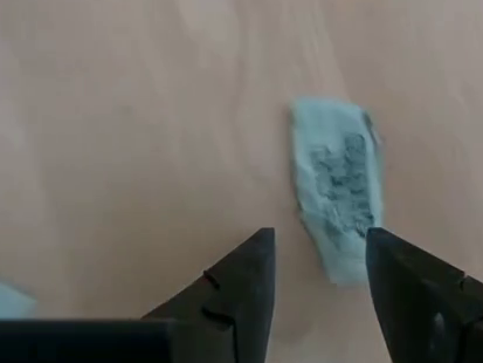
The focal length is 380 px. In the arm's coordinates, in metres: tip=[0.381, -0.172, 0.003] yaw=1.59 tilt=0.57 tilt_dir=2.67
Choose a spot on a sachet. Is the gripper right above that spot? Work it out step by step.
Sachet: pixel (338, 185)
Where the gripper would land: (310, 241)
Error right in the picture ≈ 0.009 m
Error up in the picture ≈ 0.018 m
Picture right, in the arm's axes = (cos(yaw), sin(yaw)) = (cos(1.59), sin(1.59)) = (-0.019, 1.000)
Picture up, in the arm's axes = (-sin(yaw), cos(yaw)) = (-1.000, -0.019)
Move = error right * picture right + error up * picture up = 0.009 * (-0.019, 1.000) + 0.018 * (-1.000, -0.019) = (-0.018, 0.009) m
Goal = tip + move = (0.381, -0.172) + (-0.018, 0.009) = (0.363, -0.163) m
Length of the move = sqrt((-0.018)^2 + 0.009^2) = 0.02012 m
Lined up (within 0.02 m)? 0.02012 >= 0.02, so no
